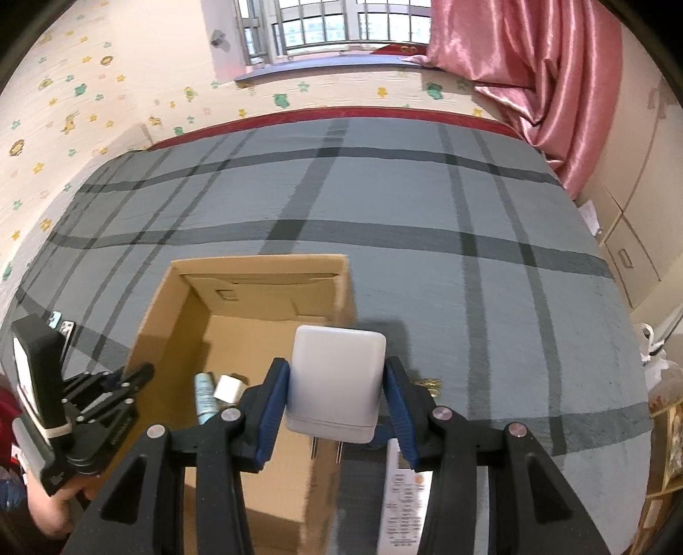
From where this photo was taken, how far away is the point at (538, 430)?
20.8 cm
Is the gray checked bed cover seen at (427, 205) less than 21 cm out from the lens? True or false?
false
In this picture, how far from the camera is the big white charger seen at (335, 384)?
10.7 cm
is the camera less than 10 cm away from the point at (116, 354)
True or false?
false
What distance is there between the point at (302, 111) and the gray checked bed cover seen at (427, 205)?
93.4 cm
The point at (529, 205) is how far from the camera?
43.3 cm
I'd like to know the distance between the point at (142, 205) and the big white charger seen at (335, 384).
83.7 cm
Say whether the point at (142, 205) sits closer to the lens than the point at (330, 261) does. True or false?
false
